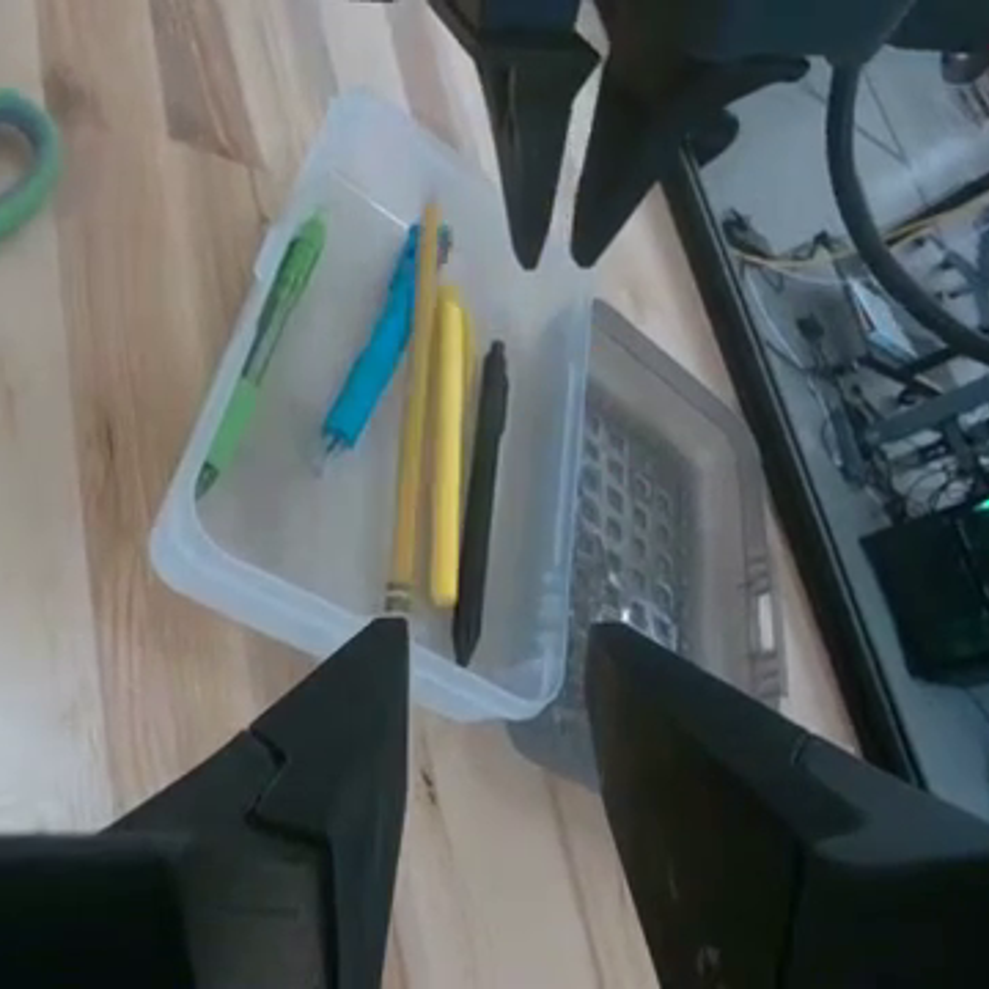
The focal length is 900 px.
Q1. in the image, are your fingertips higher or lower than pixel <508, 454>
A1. lower

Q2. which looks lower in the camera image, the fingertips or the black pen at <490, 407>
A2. the fingertips

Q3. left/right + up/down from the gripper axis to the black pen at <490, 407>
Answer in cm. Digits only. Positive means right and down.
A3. (1.7, 3.5)

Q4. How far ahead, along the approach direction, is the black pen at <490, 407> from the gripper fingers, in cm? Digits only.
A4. 24.8

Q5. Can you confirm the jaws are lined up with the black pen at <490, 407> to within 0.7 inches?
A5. no

